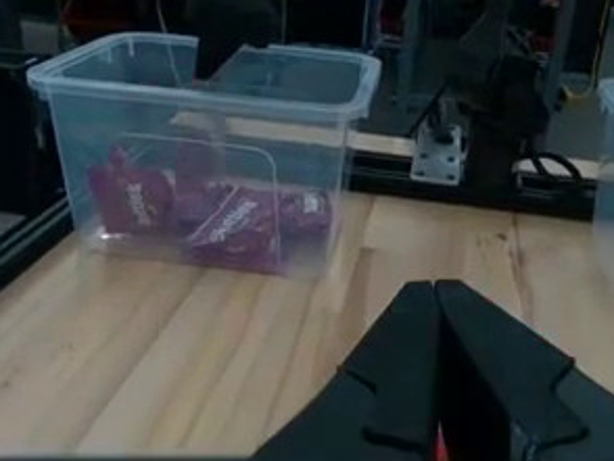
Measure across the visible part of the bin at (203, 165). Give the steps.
Real size ≈ 22.3 cm
Opposite edges: (57, 135), (348, 166)
Size in pixels = √((348 − 57)² + (166 − 135)²) = 293 px
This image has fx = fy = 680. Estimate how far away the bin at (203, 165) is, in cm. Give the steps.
Depth = focal length × real size ÷ size in pixels = 680 × 22.3 ÷ 293 = 51.8 cm
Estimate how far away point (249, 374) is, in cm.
43.4
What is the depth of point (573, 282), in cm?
57.3
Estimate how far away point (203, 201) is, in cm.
52.8
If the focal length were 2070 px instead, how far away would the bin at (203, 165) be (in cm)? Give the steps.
Depth = focal length × real size ÷ size in pixels = 2070 × 22.3 ÷ 293 = 157.5 cm
